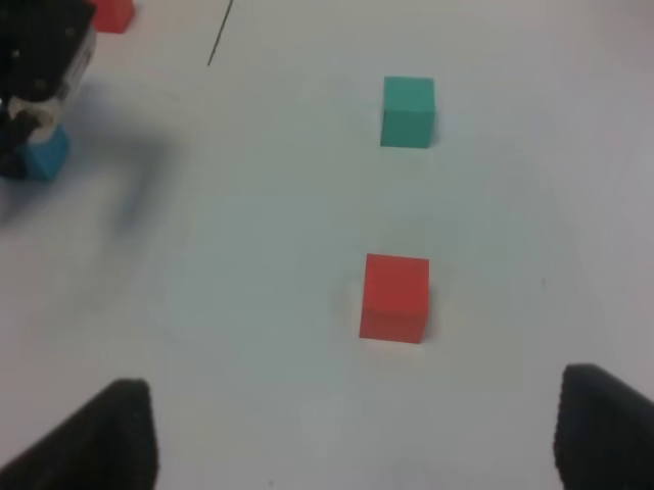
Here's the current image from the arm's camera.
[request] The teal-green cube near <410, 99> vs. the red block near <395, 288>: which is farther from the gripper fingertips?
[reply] The teal-green cube
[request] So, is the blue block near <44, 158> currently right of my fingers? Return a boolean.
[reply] False
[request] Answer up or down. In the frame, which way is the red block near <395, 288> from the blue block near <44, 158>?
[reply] Down
